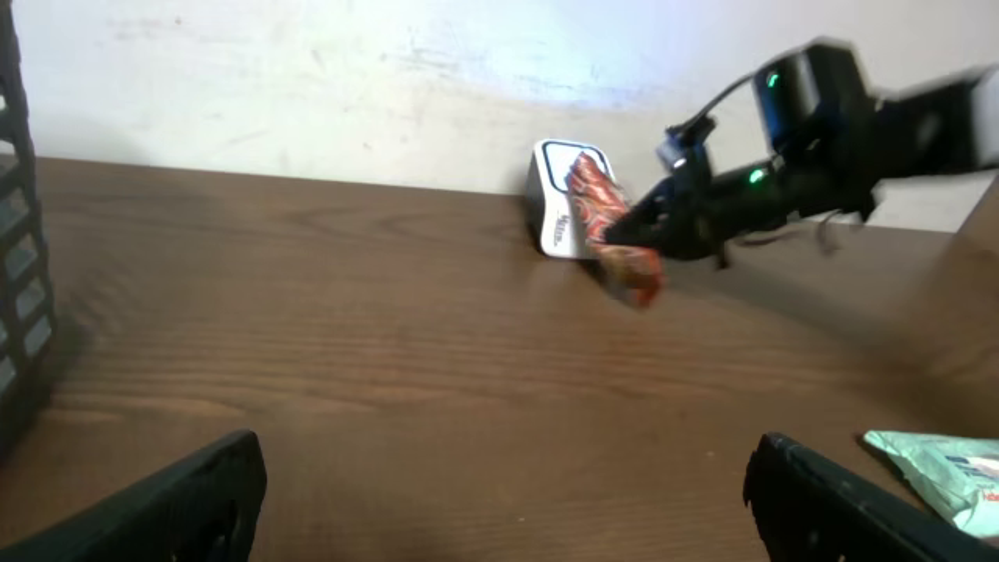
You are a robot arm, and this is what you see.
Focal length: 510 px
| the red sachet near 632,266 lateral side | right |
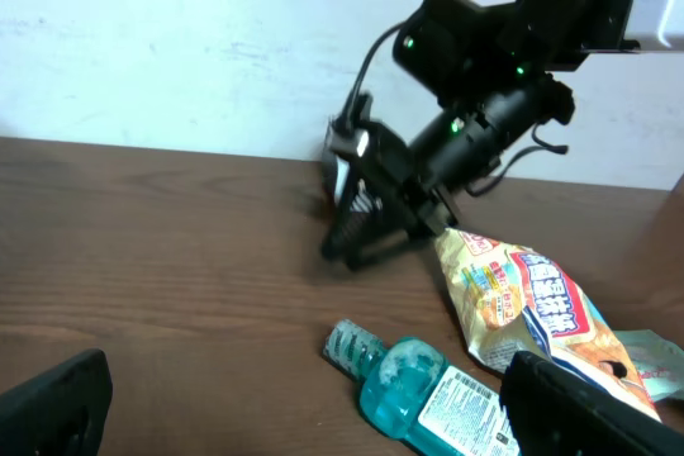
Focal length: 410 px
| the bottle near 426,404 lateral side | right |
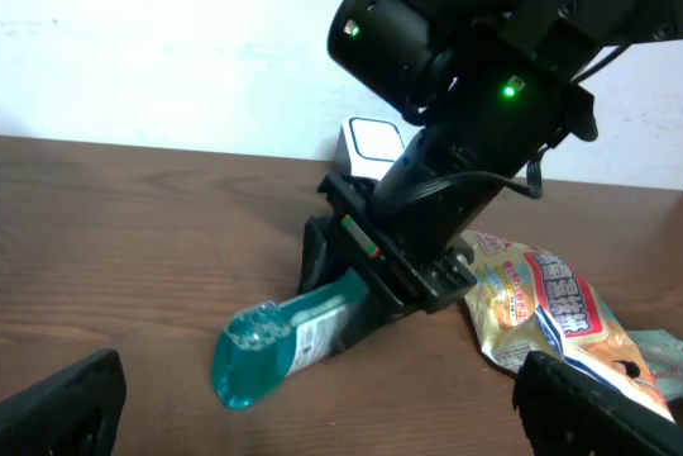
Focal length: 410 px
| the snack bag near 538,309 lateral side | right |
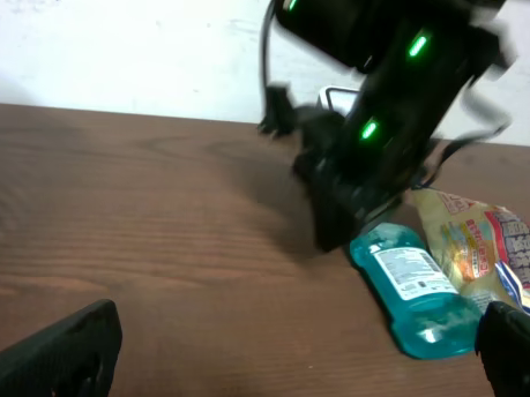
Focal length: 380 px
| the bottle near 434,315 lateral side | right |
